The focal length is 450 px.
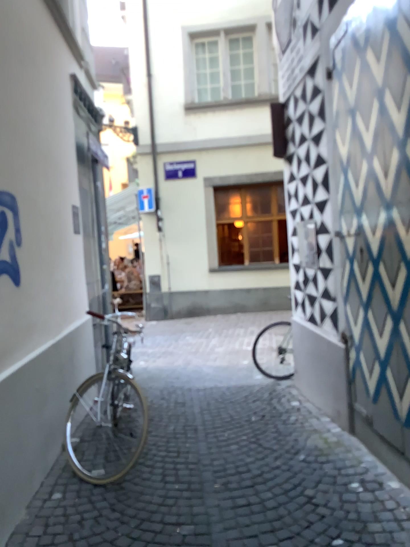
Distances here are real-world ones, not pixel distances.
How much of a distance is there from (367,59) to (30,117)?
7.14 ft

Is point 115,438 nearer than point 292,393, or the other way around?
point 115,438

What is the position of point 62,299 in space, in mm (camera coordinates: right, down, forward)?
(-1175, 261, 3729)

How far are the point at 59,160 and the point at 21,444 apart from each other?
94.9 inches

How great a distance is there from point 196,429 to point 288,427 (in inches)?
28.9

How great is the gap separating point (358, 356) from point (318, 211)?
1.25m

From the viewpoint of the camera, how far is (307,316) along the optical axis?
4164mm

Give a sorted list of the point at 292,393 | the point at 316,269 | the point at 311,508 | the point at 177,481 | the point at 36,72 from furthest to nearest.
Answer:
the point at 292,393
the point at 316,269
the point at 36,72
the point at 177,481
the point at 311,508

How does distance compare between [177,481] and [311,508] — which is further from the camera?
[177,481]

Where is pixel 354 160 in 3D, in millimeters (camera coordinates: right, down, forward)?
(941, -671, 2824)

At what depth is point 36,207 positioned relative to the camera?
3.15 meters

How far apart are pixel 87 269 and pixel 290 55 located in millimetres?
2949

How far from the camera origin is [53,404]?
3176 millimetres

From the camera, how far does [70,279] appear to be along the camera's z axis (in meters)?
4.10

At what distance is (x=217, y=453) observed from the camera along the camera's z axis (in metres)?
3.20

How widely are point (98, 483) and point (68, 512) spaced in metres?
0.27

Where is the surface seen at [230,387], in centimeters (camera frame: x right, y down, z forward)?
(28, 127, 480)

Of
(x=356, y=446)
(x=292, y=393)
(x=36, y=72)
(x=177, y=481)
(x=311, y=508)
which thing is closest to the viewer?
(x=311, y=508)

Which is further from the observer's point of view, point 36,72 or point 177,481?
point 36,72

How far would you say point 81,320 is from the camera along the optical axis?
4.41 meters

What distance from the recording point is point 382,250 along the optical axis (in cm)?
255

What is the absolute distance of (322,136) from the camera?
3.39m

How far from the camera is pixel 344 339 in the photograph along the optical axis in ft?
10.7
